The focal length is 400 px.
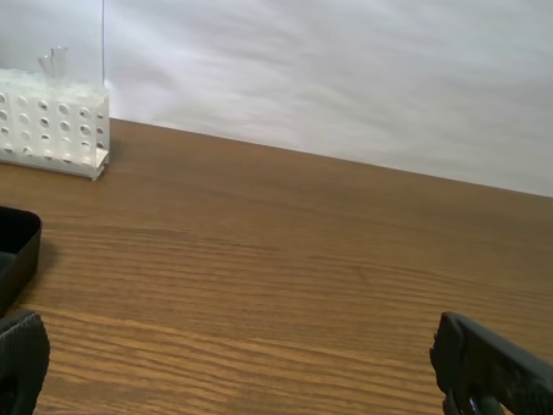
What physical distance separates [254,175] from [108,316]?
0.972 feet

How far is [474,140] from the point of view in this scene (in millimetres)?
643

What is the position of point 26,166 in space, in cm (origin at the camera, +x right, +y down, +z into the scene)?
(-28.7, -4.7, 43.2)

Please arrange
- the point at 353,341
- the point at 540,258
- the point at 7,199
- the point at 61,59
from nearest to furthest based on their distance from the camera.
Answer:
the point at 353,341, the point at 7,199, the point at 61,59, the point at 540,258

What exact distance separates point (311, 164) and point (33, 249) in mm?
413

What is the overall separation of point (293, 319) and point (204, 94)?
0.38m

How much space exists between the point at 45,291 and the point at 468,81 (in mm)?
591

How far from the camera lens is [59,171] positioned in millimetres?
438

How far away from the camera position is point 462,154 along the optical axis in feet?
2.15

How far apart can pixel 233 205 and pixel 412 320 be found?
0.22 meters

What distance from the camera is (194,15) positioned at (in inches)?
21.01

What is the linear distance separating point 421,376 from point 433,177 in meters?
0.42

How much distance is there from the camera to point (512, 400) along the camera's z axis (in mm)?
75

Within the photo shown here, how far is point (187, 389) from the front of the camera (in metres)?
0.26

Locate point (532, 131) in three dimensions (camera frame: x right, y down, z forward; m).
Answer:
(0.383, -0.114, 0.638)

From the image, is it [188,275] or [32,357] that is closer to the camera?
[32,357]

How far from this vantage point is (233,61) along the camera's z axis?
56.7 centimetres

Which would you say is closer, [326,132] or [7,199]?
[7,199]

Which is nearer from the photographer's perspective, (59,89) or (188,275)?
(188,275)

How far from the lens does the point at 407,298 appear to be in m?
0.39

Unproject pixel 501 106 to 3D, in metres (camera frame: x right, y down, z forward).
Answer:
(0.325, -0.147, 0.616)

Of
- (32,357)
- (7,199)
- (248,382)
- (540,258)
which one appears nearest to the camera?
(32,357)

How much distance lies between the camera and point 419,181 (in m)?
0.65
